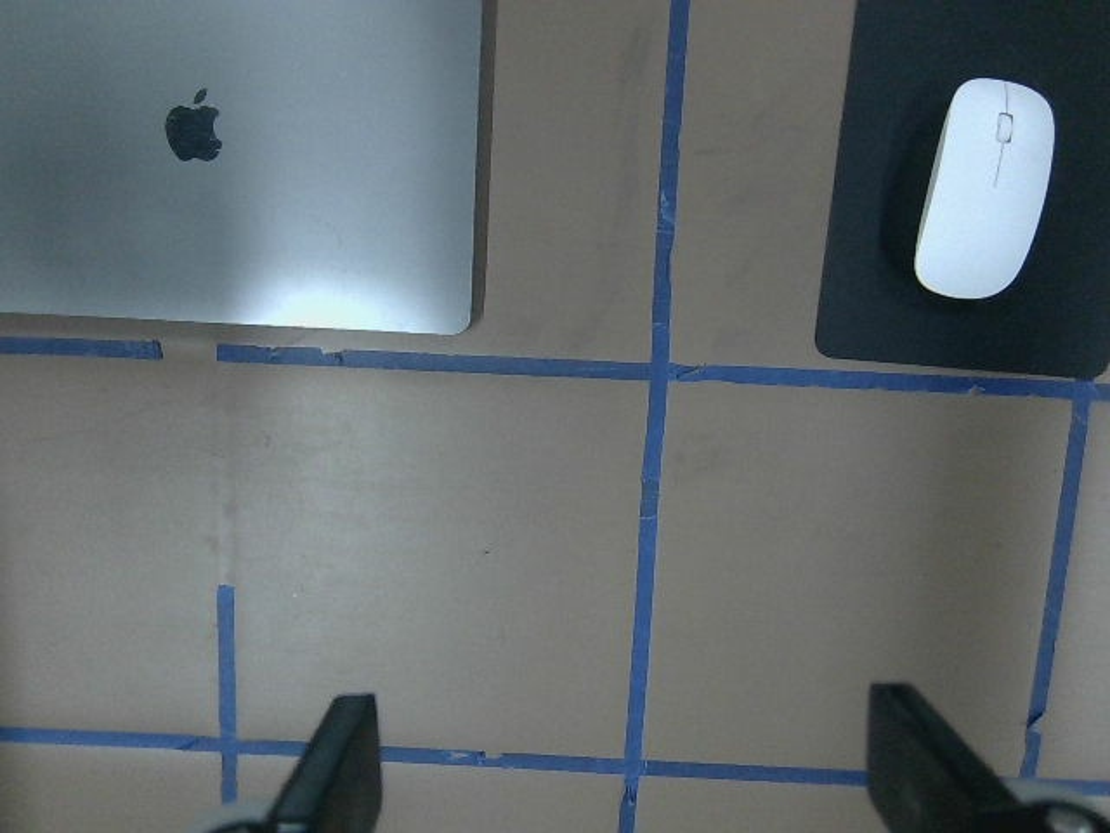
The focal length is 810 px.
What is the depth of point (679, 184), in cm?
43.7
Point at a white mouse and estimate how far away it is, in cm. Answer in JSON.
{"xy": [984, 186], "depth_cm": 41.2}
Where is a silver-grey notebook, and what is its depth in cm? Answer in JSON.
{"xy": [243, 176], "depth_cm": 43.5}
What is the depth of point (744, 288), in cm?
44.5
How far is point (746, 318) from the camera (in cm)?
44.7
